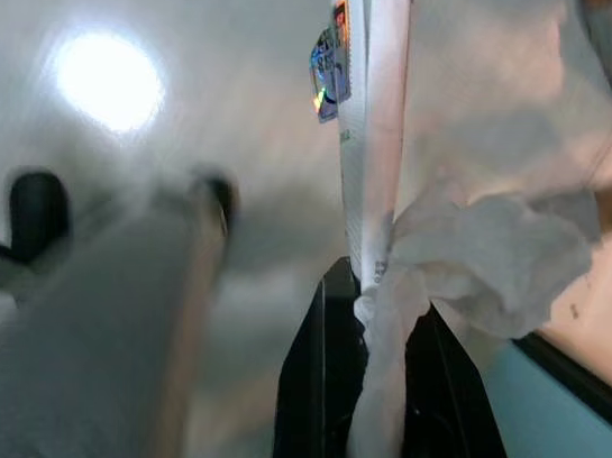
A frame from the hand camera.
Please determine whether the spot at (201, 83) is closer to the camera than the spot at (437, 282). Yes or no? no
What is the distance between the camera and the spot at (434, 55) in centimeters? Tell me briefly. Looks like 65.8 centimeters.
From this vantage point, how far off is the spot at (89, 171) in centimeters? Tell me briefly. 61.2 centimeters or so.
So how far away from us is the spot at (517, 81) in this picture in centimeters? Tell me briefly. Close to 70.0 centimeters.
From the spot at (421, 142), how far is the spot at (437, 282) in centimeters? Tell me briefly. About 64.1 centimeters.
